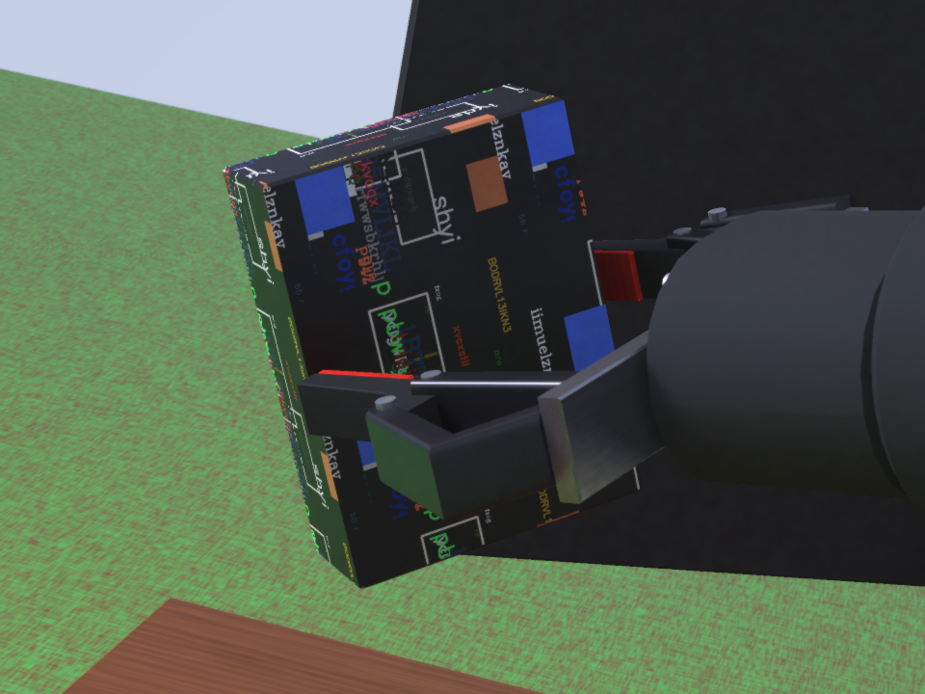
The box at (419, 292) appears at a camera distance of 23 inches.
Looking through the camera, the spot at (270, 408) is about 140 inches away.
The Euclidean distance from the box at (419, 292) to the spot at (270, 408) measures 117 inches.
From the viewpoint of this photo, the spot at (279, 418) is 138 inches away.
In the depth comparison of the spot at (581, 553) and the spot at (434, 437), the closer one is the spot at (434, 437).
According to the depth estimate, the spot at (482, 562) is 121 inches from the camera.
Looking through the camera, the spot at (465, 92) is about 31 inches away.
